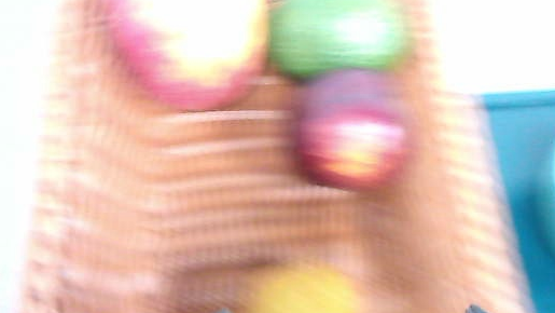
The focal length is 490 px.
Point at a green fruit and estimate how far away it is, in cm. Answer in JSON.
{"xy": [337, 28], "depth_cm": 25.9}
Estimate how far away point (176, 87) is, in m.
0.247
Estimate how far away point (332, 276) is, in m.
0.218
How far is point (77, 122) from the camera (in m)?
0.222
